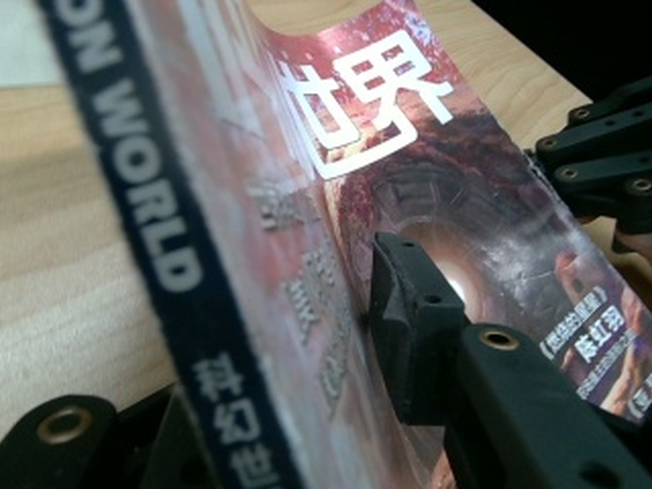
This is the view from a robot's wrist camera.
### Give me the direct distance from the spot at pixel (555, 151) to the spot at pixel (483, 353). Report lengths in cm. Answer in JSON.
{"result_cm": 14.3}

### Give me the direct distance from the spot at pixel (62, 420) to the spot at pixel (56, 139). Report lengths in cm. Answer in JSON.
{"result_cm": 12.7}

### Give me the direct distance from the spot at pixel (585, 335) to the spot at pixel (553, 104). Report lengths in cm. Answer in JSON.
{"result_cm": 26.5}

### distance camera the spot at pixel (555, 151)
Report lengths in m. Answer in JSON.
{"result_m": 0.183}

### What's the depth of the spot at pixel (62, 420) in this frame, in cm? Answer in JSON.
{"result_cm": 5.9}

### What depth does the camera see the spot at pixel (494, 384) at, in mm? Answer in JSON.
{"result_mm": 63}

